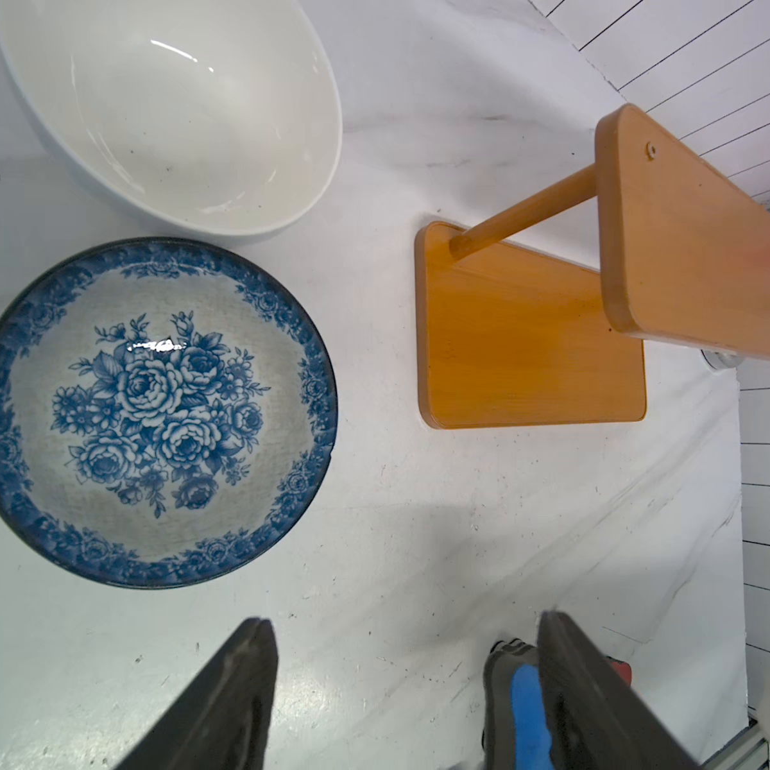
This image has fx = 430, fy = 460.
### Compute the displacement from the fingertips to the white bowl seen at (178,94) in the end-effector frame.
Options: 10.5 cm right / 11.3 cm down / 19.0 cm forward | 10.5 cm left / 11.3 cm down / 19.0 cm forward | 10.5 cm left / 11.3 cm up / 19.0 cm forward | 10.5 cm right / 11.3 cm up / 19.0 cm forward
10.5 cm left / 11.3 cm up / 19.0 cm forward

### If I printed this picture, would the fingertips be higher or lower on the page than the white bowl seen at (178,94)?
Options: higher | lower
lower

